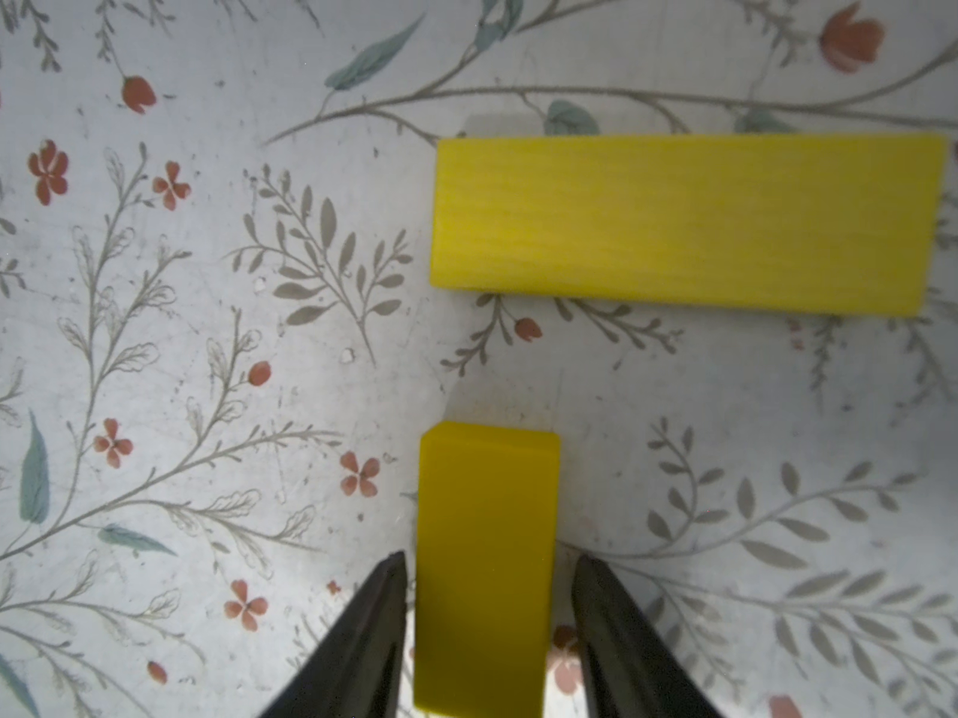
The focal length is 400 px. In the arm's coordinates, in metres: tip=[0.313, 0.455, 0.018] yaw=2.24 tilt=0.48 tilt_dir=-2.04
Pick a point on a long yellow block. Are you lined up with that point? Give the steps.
Long yellow block: pixel (791, 222)
Spot straight below the gripper: (499, 581)
Gap right in the picture ≈ 0.054 m
Gap up in the picture ≈ 0.073 m
Picture right, in the arm's axes = (cos(yaw), sin(yaw)) = (cos(2.24), sin(2.24)) = (-0.620, 0.784)
Picture up, in the arm's axes = (-sin(yaw), cos(yaw)) = (-0.784, -0.620)
Move = gap right × picture right + gap up × picture up = 0.054 × (-0.620, 0.784) + 0.073 × (-0.784, -0.620) = (-0.091, -0.003) m
Target = tip + move = (0.313, 0.455) + (-0.091, -0.003) = (0.222, 0.452) m
Length of the move = √((-0.091)² + (-0.003)²) = 0.091 m
Lined up (within 0.02 m)? 0.091 ≥ 0.02, so no
